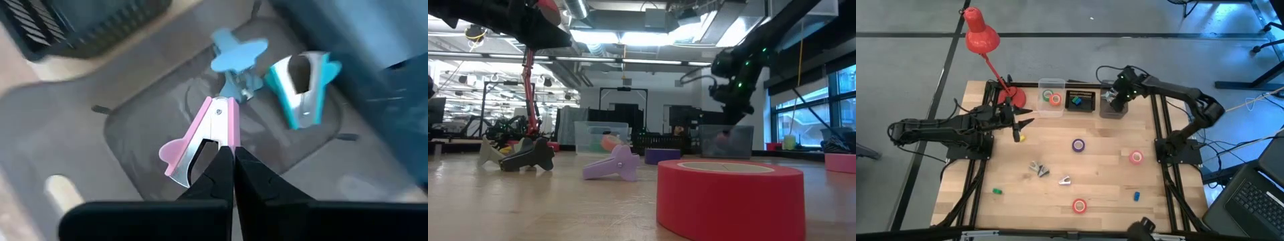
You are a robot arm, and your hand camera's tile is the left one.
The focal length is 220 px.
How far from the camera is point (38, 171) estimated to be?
0.575ft

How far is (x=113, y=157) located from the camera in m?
0.18

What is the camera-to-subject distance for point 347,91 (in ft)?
0.55

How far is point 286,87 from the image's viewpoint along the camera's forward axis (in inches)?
6.00

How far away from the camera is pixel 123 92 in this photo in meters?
0.18

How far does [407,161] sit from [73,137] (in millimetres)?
262

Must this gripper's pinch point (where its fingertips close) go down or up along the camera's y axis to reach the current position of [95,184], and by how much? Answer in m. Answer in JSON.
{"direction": "down", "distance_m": 0.034}

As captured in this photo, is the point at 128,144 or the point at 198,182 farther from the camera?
the point at 128,144

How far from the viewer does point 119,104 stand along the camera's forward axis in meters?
0.18

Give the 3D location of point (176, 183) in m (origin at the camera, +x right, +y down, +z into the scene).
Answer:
(-0.030, 0.051, 0.173)

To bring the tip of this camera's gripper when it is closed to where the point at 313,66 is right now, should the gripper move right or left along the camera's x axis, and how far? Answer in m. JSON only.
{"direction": "right", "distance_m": 0.059}

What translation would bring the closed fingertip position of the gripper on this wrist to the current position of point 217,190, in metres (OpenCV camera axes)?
(-0.010, 0.002, -0.045)

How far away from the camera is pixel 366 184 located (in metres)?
0.17

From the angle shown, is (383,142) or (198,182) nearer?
(198,182)

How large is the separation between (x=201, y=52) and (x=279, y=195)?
0.464ft

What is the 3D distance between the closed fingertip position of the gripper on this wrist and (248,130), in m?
0.07

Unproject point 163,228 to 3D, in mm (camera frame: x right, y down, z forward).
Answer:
(-8, 17, 34)

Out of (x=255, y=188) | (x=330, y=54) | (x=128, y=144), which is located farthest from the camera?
(x=128, y=144)

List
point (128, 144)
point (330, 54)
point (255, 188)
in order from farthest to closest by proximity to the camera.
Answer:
1. point (128, 144)
2. point (330, 54)
3. point (255, 188)

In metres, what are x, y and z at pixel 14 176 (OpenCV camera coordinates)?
(-0.162, 0.046, 0.175)

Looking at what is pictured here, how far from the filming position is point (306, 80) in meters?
0.15

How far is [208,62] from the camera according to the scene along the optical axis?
177mm

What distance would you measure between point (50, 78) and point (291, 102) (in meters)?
0.19

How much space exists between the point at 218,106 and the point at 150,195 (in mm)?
97

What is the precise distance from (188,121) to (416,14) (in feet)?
0.65

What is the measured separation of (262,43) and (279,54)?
44mm

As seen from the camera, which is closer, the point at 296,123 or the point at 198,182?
the point at 198,182
